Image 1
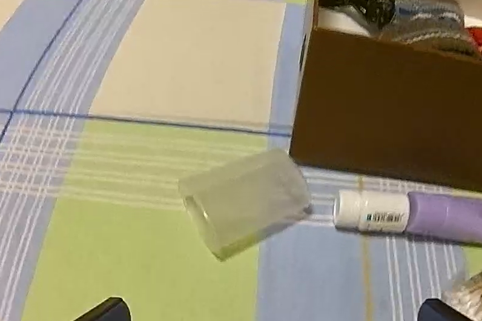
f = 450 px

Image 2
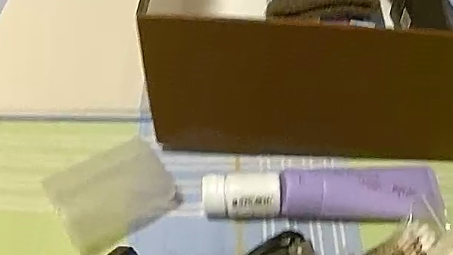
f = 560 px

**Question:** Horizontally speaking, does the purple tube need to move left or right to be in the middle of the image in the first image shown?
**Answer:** left

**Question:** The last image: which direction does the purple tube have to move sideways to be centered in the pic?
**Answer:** left

